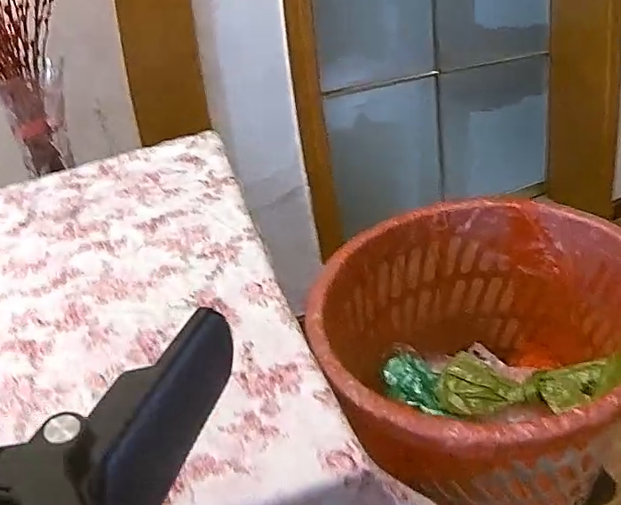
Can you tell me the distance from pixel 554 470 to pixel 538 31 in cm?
168.6

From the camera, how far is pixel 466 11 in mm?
1528

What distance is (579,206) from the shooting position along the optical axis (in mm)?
1792

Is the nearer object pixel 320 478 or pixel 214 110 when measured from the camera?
pixel 320 478

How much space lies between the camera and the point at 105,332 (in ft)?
1.331

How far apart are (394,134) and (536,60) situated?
57.9 cm

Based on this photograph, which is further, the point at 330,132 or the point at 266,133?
the point at 330,132

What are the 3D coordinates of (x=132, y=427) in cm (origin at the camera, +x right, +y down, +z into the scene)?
(-3.1, 2.9, 8.5)

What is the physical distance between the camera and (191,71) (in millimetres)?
1100

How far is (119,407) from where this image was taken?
8.9 cm

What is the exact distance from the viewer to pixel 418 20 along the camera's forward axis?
4.936ft

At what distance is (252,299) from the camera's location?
42.0cm

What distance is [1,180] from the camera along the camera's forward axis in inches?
43.45

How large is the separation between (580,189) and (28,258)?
5.800ft

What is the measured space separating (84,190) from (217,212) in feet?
0.747

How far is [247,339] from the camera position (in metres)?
0.381

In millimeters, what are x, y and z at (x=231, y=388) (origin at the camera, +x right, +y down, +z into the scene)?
(-53, 86, 339)

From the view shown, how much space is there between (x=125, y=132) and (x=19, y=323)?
2.569ft

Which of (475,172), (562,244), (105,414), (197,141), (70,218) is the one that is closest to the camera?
(105,414)

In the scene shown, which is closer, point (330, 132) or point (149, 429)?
point (149, 429)

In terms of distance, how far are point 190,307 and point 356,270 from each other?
0.484 feet

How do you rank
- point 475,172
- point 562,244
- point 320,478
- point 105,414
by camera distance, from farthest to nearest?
1. point 475,172
2. point 562,244
3. point 320,478
4. point 105,414

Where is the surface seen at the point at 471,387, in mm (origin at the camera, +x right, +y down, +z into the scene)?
(138, 124, 465)
